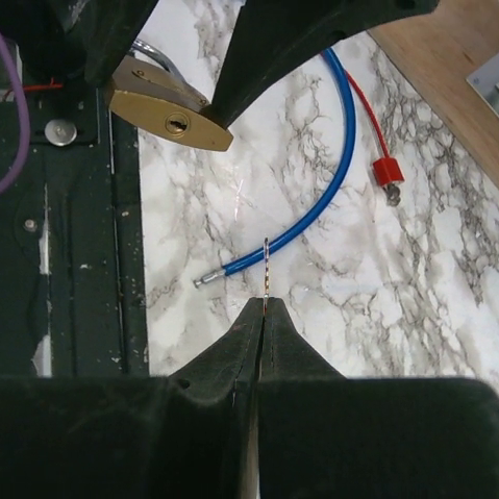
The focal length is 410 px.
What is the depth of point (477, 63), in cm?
56.3
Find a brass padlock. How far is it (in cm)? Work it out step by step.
Location: (148, 96)
Endpoints: (113, 77), (230, 142)
Span in pixels = √((230 − 113)² + (142 − 77)²) = 134 px
Actual span ≈ 5.6 cm
Distance = focal length × actual span / span in pixels = 410 × 5.6 / 134 = 17.1 cm
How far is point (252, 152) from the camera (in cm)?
46.7
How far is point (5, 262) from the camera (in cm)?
38.0
